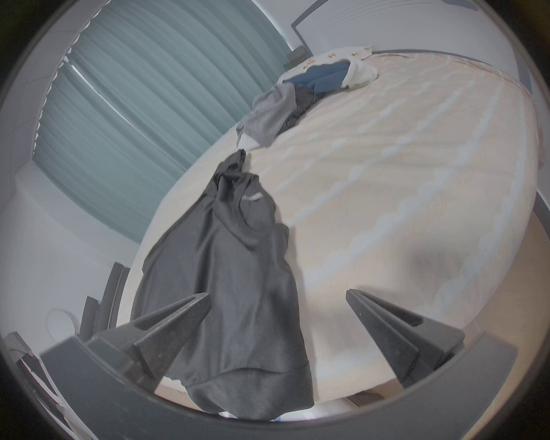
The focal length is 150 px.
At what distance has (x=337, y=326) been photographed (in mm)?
95

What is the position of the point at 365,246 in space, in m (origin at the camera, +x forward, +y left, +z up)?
(0.116, -0.079, -0.023)

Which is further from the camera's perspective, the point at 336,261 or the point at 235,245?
the point at 235,245

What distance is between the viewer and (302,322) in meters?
0.110

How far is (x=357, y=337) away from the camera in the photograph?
0.083 metres

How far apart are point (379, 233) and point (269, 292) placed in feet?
0.382

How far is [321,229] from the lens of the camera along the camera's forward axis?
152mm

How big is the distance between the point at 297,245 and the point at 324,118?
29.7cm

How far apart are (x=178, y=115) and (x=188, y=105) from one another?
14.5 cm

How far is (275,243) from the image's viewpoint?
0.158m

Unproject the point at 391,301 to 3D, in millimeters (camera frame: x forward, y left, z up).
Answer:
(82, -86, -60)

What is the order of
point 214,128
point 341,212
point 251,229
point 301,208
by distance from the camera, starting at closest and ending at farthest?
point 341,212 < point 301,208 < point 251,229 < point 214,128

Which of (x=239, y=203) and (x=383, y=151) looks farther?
(x=239, y=203)

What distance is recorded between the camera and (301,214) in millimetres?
179

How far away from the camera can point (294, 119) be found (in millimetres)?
334

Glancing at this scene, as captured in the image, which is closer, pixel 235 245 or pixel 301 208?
pixel 301 208

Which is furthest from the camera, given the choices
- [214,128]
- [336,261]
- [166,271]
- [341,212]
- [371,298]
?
[214,128]

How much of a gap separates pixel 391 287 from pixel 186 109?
70.02 inches

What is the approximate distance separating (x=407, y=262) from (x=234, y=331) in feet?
0.580

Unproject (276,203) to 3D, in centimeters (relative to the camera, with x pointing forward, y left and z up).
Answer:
(21.7, -0.3, 2.4)

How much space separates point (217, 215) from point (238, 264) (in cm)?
12.0

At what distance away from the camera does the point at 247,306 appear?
0.146 meters

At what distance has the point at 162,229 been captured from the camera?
1.886ft
